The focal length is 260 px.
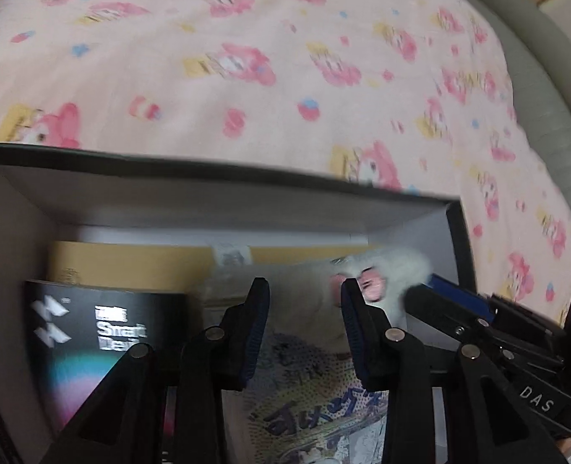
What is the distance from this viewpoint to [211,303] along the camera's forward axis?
0.141 m

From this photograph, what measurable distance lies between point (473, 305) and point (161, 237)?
203mm

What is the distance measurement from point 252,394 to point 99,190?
0.456 ft

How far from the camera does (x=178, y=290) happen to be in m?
0.143

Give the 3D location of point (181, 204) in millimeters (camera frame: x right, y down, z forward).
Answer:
(-52, -13, 120)

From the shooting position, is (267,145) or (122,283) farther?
(267,145)

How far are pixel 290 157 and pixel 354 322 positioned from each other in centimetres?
18.0

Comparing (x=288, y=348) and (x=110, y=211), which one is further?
(x=288, y=348)

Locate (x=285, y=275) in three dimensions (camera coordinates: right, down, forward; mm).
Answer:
(0, 29, 172)

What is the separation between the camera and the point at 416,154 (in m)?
0.307

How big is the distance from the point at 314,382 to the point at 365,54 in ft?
1.463

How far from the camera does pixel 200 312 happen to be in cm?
13.5

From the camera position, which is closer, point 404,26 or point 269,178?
point 269,178

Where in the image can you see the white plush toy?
(382, 277)

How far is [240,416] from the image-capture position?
0.417 ft

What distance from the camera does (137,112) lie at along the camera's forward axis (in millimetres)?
168

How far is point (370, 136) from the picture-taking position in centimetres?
28.6

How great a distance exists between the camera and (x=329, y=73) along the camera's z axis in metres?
0.297
